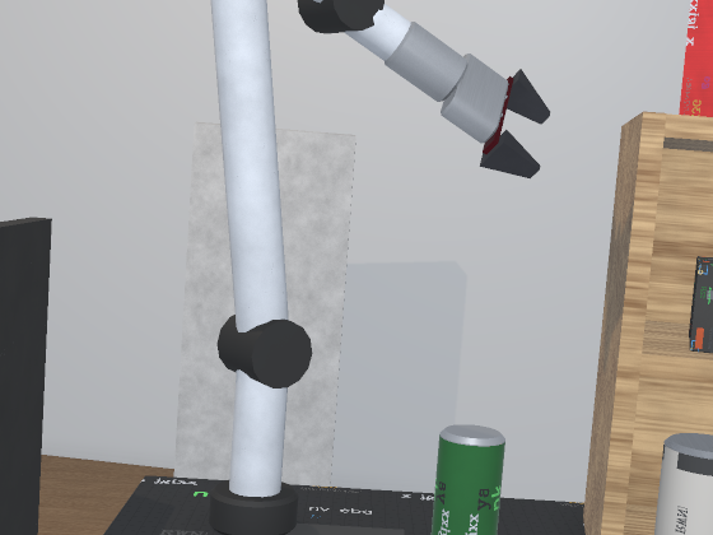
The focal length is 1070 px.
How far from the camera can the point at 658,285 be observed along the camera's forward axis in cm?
105.6

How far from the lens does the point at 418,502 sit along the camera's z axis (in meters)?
1.099

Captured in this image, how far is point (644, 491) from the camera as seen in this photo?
107.4cm

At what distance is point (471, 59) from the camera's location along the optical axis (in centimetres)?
113.1

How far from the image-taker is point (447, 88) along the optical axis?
109.2 cm

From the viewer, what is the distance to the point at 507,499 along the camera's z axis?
3.696 feet

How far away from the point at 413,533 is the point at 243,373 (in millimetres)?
221

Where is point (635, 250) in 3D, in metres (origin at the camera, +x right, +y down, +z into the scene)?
(0.220, -0.014, 0.837)

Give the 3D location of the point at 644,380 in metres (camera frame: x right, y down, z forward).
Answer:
(0.290, 0.113, 1.065)

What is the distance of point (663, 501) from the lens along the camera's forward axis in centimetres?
89.2

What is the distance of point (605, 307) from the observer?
104.4 cm

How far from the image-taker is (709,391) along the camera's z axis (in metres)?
1.055

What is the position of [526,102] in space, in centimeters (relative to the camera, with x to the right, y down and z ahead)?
(18.5, -18.0, 116.5)
